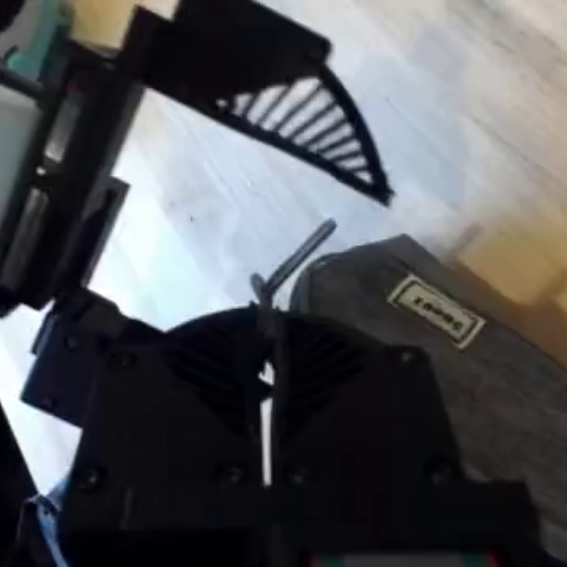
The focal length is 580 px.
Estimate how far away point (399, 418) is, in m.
0.124
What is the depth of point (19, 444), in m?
0.509
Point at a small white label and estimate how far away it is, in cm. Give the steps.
Location: (416, 296)
Endpoints: (398, 285), (474, 335)
Size in the image = √((474 - 398)² + (335 - 285)²) = 91 px
Actual size ≈ 3.8 cm
Depth = focal length · actual size / size in the image = 580 · 3.8 / 91 = 24.2 cm
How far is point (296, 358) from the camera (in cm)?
15.1
